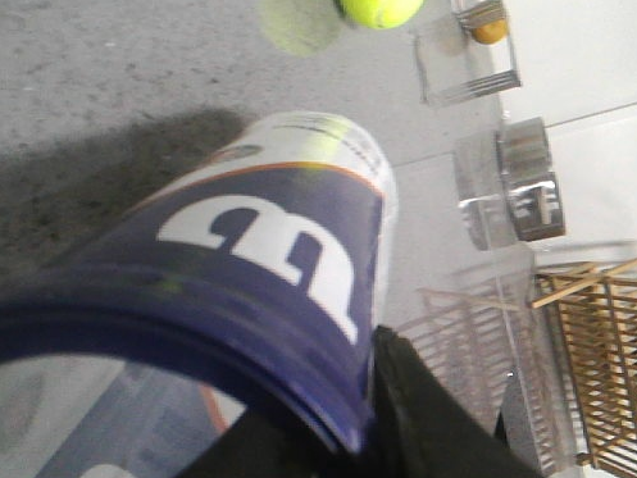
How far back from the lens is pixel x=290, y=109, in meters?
Pixel x=290, y=109 has a depth from the camera of 0.355 m.

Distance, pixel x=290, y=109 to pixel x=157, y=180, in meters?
Measured in 3D, the distance from pixel x=290, y=109 to pixel x=157, y=180 is 0.138 m.

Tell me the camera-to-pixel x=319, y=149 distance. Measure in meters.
Along the camera's viewing axis, pixel x=319, y=149 is 0.187 m out.

